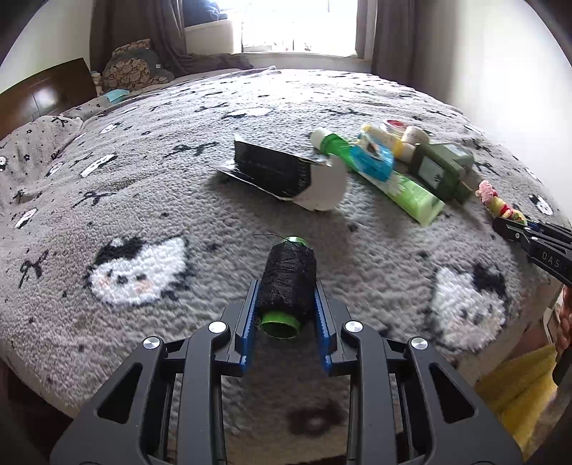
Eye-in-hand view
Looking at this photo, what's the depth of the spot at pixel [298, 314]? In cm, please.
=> ~9.0 cm
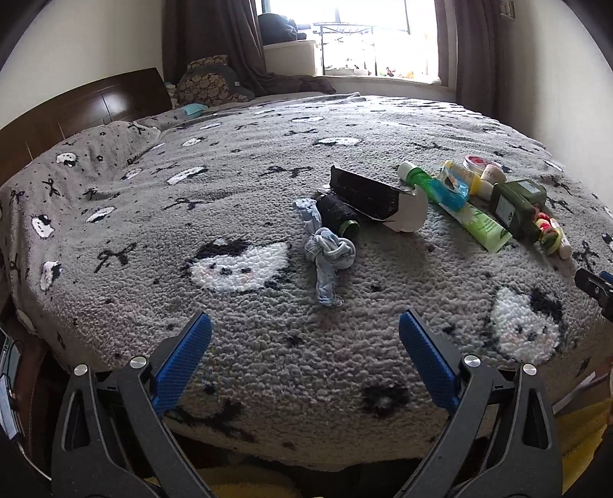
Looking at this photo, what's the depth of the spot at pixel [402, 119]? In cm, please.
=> ~58.3 cm
